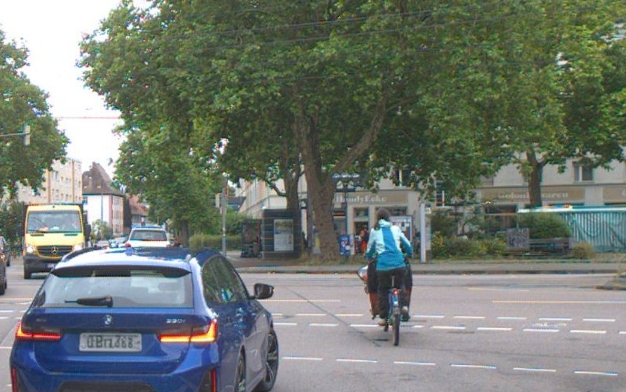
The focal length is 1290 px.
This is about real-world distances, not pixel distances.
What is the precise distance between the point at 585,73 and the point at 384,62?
25742mm

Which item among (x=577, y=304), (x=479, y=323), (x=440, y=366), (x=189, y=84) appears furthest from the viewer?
(x=189, y=84)

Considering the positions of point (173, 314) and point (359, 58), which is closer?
point (173, 314)

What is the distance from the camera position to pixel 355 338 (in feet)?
61.2

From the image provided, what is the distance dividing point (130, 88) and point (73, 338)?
4744 cm

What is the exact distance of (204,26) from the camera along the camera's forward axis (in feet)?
186

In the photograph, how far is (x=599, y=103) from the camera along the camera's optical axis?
81.5 m

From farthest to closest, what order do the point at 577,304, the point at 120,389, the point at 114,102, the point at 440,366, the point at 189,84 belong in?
1. the point at 114,102
2. the point at 189,84
3. the point at 577,304
4. the point at 440,366
5. the point at 120,389

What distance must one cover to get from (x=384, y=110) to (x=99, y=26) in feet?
44.2

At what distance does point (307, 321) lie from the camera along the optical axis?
21652 mm

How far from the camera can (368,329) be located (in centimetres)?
1994

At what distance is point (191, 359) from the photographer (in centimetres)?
943

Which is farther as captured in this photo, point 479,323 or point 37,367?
point 479,323

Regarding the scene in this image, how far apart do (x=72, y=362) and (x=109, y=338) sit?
0.33 meters

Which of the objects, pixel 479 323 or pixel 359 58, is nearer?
pixel 479 323

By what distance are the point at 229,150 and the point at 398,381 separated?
201 ft

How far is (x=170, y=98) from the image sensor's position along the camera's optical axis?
60.6 m

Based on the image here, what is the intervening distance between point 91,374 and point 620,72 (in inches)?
3032

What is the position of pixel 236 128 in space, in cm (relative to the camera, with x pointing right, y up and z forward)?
(-442, 370, 7466)

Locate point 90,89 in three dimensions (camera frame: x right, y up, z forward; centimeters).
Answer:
(-1034, 475, 5956)

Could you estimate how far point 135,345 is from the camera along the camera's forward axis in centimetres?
944

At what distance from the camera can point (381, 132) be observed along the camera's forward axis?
66.8 meters

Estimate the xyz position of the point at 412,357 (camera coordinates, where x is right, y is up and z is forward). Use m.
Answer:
(1.24, -1.93, 16.51)
